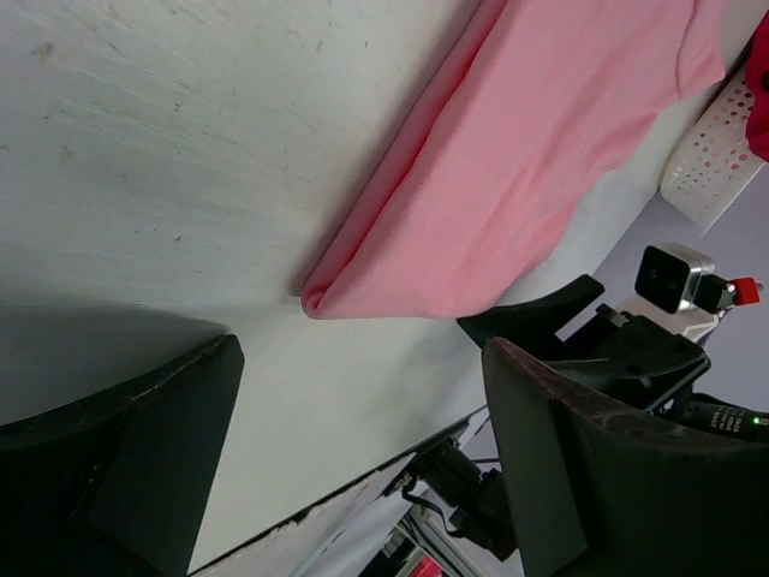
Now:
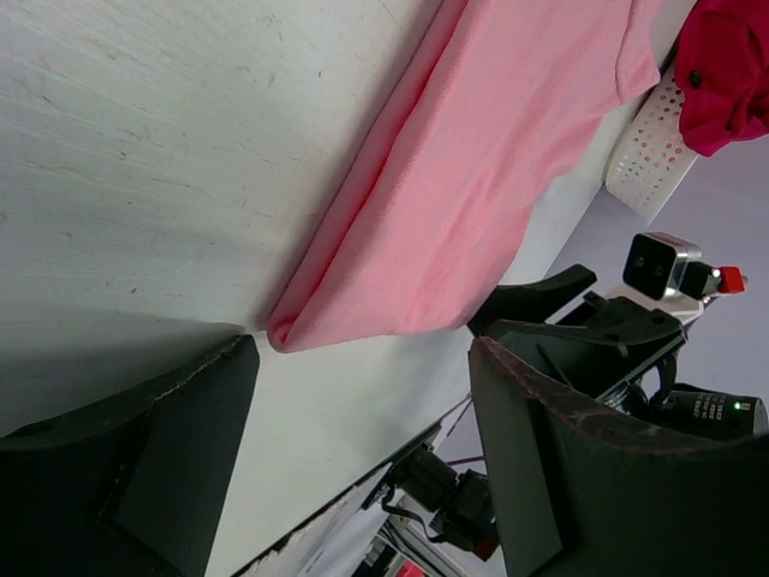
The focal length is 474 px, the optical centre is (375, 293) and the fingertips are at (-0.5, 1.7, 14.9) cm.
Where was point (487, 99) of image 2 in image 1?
[533, 83]
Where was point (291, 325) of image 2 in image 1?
[323, 294]
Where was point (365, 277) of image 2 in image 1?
[400, 253]
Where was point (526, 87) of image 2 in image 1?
[577, 73]
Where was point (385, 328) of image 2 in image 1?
[417, 309]
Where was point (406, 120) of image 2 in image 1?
[449, 99]
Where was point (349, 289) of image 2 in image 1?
[382, 263]
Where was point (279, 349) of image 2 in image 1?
[311, 314]
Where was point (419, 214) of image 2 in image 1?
[458, 195]
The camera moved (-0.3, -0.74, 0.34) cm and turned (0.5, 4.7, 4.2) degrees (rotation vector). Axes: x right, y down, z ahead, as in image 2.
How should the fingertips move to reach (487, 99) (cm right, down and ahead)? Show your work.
In image 1: (533, 83)
Lens distortion: small
Corrected for the turn = (533, 83) rotated by (-0.5, -4.7, -4.2) degrees = (475, 83)
Shift in y = 83 - 99 = -16 px
Pixels from centre = 83 - 293 = -210 px
Depth = (focal length * move down - pixels from centre * move ahead) / shift = (474 * (-0.74) - (-210) * 0.34) / (-16) = (-350.76 - (-71.4)) / (-16) = -279.36 / (-16) = 17.5 cm
Right of the camera = (x - centre x) * depth / focal length = (487 - 375) * 17.5 / 474 = 4.1 cm
Down from the camera = (y - centre y) * depth / focal length = (99 - 293) * 17.5 / 474 = -7.2 cm
From the fingertips = (right, down, depth) - fingertips = (4.1, -7.2, 17.5) - (-0.5, 1.7, 14.9) = (4.6, -8.9, 2.6) cm
Between the fingers? no
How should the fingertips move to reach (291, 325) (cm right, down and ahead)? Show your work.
In image 1: (323, 294)
Lens distortion: small
Corrected for the turn = (323, 294) rotated by (-0.5, -4.7, -4.2) degrees = (284, 303)
Shift in y = 303 - 325 = -22 px
Pixels from centre = 303 - 293 = 10 px
Depth = (focal length * move down - pixels from centre * move ahead) / shift = (474 * (-0.74) - 10 * 0.34) / (-22) = (-350.76 - 3.4) / (-22) = -354.16 / (-22) = 16.1 cm
Right of the camera = (x - centre x) * depth / focal length = (291 - 375) * 16.1 / 474 = -2.9 cm
Down from the camera = (y - centre y) * depth / focal length = (325 - 293) * 16.1 / 474 = 1.1 cm
From the fingertips = (right, down, depth) - fingertips = (-2.9, 1.1, 16.1) - (-0.5, 1.7, 14.9) = (-2.4, -0.6, 1.2) cm
Between the fingers? maybe
